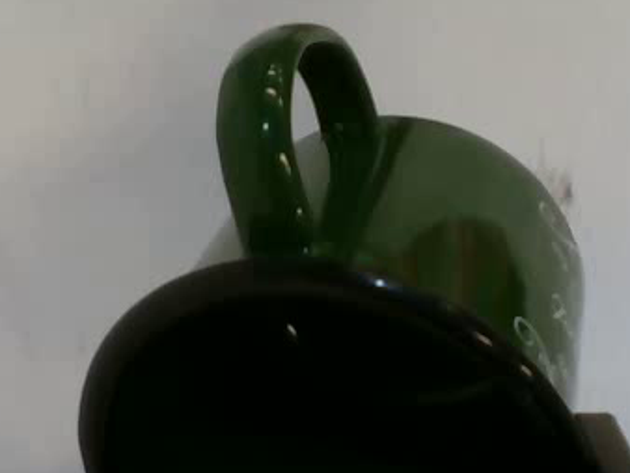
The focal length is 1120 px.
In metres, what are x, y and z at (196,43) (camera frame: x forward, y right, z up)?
(0.426, -0.044, 0.072)

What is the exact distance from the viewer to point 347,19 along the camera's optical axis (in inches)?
16.33

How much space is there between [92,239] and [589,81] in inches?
7.31

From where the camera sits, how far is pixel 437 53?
1.319 feet

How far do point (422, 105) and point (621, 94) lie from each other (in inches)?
2.68

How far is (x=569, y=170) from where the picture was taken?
1.246 ft

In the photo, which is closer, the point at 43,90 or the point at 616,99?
the point at 616,99

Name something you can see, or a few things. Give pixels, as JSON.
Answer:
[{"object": "green handle", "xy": [293, 136]}]

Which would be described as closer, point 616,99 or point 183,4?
point 616,99

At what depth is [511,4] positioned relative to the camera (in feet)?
1.316

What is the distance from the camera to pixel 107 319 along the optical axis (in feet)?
1.333

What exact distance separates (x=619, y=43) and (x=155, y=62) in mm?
169

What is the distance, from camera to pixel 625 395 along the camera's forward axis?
1.170 feet

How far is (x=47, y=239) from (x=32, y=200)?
1.7 centimetres

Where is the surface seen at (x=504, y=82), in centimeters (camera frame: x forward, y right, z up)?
(39.3, 6.6, 5.4)

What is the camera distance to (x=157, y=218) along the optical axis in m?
0.411

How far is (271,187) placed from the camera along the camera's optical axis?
162mm
